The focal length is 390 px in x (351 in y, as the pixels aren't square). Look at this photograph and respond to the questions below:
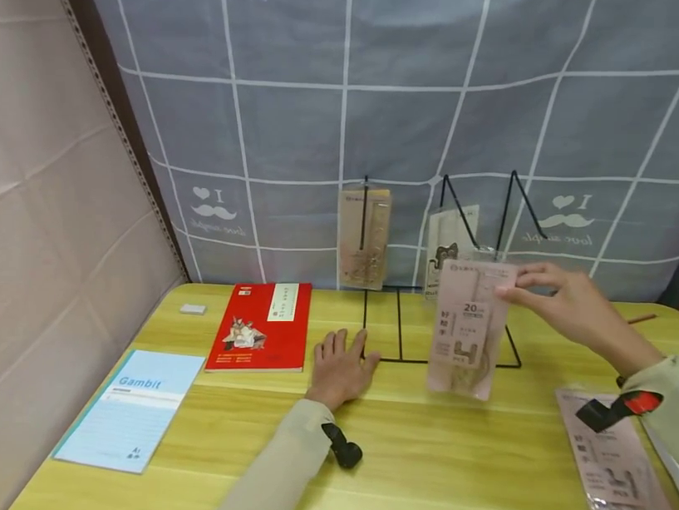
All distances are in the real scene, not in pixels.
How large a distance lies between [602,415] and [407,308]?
0.400 metres

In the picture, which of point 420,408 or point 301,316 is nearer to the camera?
point 420,408

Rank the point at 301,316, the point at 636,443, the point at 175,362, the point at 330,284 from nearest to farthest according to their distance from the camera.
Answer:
the point at 636,443
the point at 175,362
the point at 301,316
the point at 330,284

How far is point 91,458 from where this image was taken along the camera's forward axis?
1.692ft

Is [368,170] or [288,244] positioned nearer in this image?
[368,170]

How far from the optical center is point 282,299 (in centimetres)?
78.0

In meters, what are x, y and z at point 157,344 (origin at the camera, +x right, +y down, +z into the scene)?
(-0.330, 0.182, 0.690)

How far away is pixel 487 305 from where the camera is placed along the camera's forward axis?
0.475 m

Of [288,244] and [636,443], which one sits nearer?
[636,443]

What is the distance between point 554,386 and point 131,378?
2.212 feet

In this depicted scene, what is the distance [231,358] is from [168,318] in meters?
0.189

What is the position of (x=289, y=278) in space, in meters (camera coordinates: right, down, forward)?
(-0.107, 0.056, 0.819)

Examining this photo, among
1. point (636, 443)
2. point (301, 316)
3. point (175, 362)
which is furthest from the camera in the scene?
point (301, 316)

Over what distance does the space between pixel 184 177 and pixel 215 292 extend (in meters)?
0.285

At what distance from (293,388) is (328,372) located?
73 mm

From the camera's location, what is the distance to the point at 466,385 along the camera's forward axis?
527mm

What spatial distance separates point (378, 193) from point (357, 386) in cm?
33.8

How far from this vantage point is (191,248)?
80.8 centimetres

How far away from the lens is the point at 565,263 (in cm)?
72.6

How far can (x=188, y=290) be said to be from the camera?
85.5 cm

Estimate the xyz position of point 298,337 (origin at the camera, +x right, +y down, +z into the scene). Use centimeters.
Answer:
(-7.3, 16.5, 68.9)

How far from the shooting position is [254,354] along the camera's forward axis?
26.11 inches

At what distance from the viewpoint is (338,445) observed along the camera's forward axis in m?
0.490
